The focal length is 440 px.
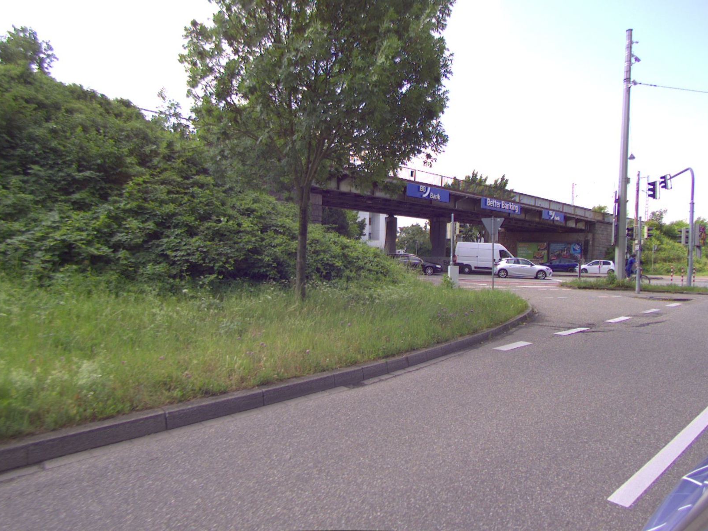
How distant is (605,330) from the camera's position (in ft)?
32.4

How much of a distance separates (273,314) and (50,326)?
380 cm

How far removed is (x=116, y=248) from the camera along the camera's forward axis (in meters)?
10.2

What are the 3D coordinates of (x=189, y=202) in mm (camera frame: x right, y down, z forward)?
(-5066, -1887, 13398)

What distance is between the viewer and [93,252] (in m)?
9.36

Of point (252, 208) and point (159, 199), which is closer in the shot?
point (159, 199)

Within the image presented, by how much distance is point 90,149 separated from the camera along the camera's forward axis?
1204 cm

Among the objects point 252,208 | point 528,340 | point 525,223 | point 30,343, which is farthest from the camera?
point 525,223

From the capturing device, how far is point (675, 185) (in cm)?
2639

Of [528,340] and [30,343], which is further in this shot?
[528,340]

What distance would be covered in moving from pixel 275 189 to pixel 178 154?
10.5ft

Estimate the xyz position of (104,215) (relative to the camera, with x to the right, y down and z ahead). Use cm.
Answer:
(-615, -119, 1067)

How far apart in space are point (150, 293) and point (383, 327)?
5210 mm

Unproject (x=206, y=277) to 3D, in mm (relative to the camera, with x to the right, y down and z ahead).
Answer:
(-3668, 286, 10852)

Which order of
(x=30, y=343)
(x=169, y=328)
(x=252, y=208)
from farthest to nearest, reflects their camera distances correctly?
(x=252, y=208) > (x=169, y=328) > (x=30, y=343)

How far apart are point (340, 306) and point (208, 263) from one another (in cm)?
320

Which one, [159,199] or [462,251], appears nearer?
[159,199]

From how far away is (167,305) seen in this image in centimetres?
829

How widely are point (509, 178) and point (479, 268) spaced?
4381 centimetres

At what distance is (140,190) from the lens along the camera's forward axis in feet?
39.6

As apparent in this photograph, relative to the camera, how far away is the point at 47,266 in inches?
350

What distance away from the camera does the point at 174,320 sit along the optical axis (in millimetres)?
7588

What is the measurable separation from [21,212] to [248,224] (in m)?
5.67
